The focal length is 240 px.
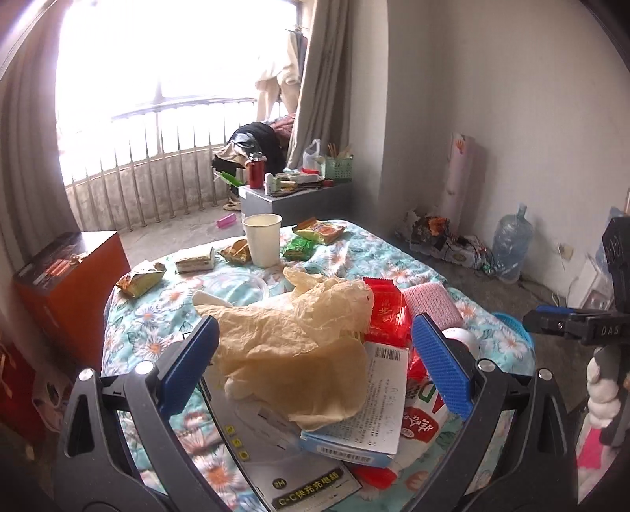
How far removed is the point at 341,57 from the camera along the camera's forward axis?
1.192 meters

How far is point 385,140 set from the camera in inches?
49.90

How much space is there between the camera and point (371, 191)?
146.0 cm

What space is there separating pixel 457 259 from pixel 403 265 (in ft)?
3.831

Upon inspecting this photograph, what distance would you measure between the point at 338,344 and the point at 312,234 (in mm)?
385

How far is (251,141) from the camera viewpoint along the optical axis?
1425mm

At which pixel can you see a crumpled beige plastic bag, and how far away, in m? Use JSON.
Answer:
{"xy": [299, 343], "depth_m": 0.171}

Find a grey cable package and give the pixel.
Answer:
(284, 465)

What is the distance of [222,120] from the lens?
1.918m

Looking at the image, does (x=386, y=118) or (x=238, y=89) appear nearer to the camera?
(x=386, y=118)

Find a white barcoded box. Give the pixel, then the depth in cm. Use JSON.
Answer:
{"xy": [374, 410], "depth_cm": 15.8}

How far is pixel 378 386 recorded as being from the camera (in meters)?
0.182

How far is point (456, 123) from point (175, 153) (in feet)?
7.582

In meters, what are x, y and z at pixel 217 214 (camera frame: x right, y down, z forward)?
(-0.879, -0.319, 2.010)

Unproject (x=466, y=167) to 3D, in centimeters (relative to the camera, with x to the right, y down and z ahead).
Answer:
(97.4, -53.8, 128.9)

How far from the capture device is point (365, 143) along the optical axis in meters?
1.371

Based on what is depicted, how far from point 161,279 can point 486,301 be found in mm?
1426

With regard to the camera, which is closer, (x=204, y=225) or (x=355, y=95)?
(x=355, y=95)

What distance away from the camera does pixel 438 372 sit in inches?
2.96

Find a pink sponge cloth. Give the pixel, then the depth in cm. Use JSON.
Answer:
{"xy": [435, 301], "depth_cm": 29.9}

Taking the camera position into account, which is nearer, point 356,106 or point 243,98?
point 356,106
